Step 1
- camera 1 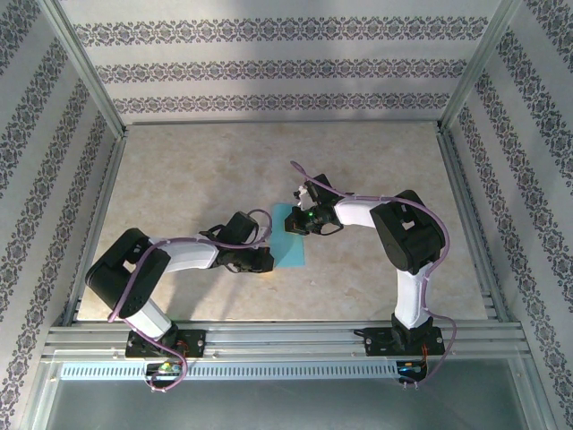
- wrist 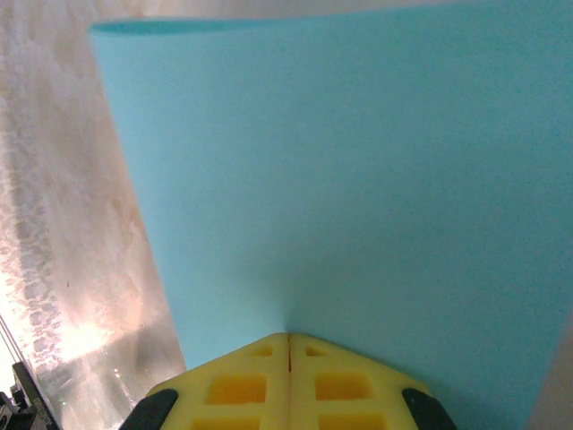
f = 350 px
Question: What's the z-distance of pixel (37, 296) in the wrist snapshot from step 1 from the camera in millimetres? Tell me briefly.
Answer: Roughly 300 mm from the viewpoint.

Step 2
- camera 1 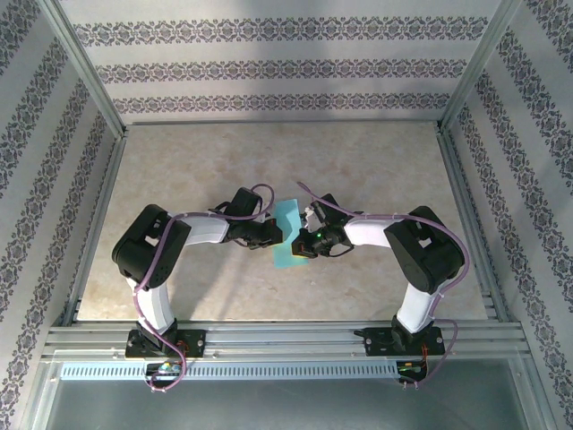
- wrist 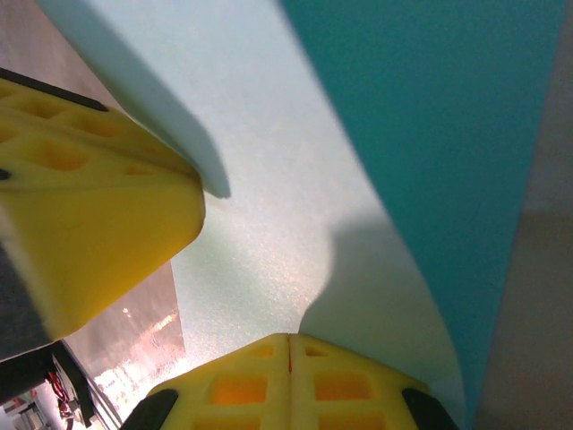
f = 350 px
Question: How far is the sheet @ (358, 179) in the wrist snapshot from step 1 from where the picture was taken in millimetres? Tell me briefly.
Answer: About 70 mm.

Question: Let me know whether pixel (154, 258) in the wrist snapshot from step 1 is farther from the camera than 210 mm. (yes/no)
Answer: No

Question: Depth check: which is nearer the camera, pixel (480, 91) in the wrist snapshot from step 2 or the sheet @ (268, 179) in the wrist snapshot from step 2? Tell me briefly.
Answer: Going with pixel (480, 91) in the wrist snapshot from step 2.

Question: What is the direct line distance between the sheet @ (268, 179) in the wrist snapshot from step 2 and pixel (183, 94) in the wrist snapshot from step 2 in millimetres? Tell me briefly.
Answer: approx 35 mm

